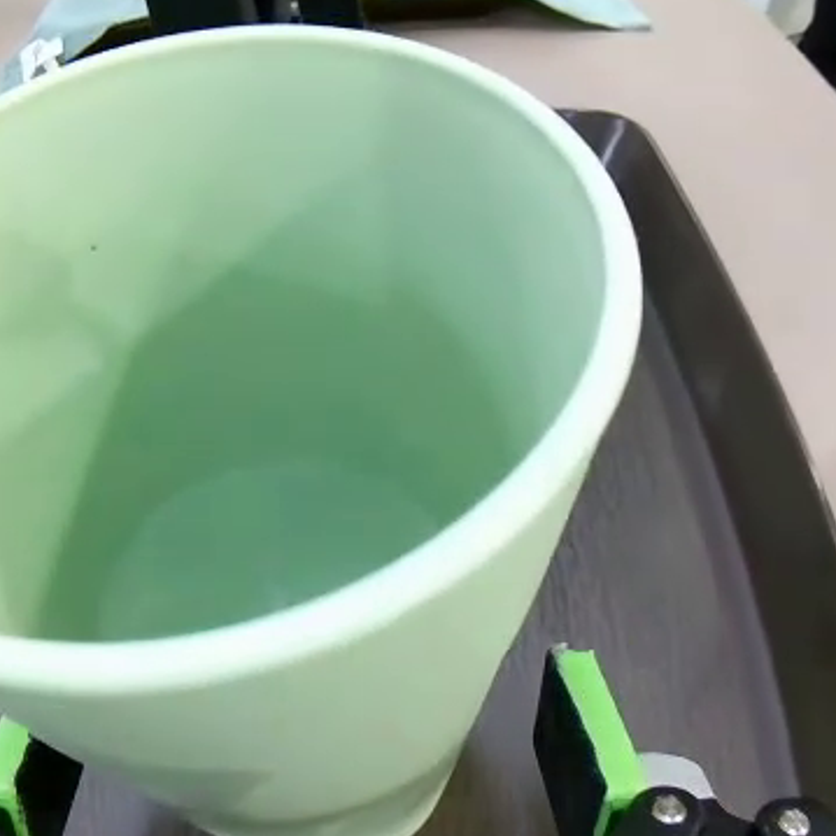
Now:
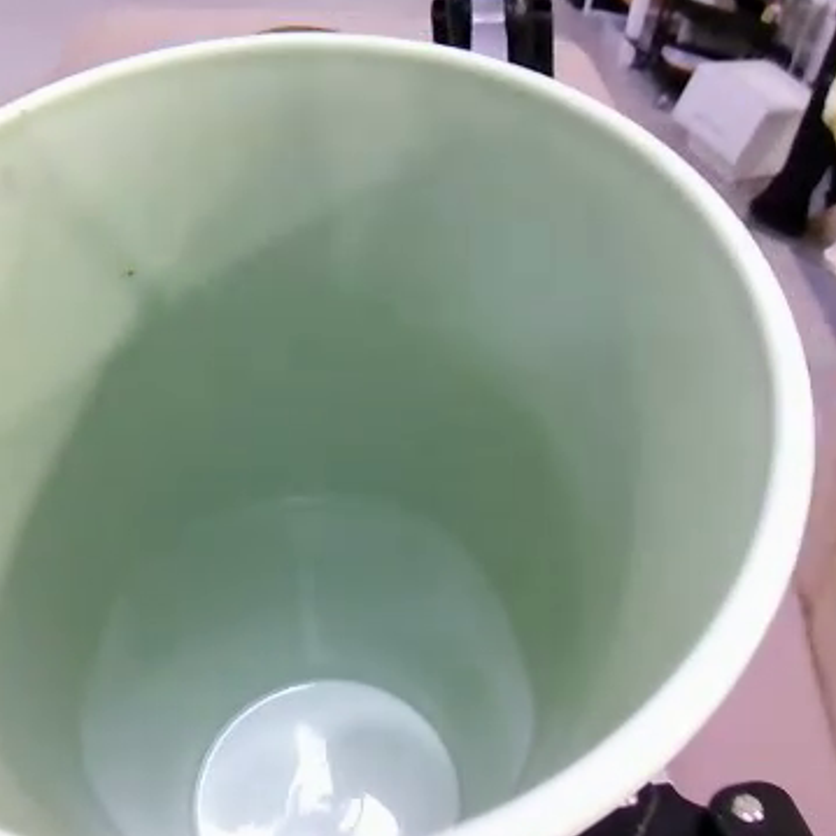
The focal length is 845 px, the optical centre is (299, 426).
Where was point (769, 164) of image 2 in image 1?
[799, 16]
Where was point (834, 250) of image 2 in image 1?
out of view
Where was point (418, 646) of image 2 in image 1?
out of view
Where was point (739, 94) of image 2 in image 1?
out of view
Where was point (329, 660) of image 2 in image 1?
out of view
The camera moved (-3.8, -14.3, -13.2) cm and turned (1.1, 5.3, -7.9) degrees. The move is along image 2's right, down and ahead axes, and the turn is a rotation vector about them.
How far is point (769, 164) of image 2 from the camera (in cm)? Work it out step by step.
In image 1: (799, 16)
Lens distortion: too large to triangulate
Depth ≈ 229.7 cm
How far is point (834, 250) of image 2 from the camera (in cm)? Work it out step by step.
In image 1: out of view, so can't triangulate
Depth ≈ 213.8 cm
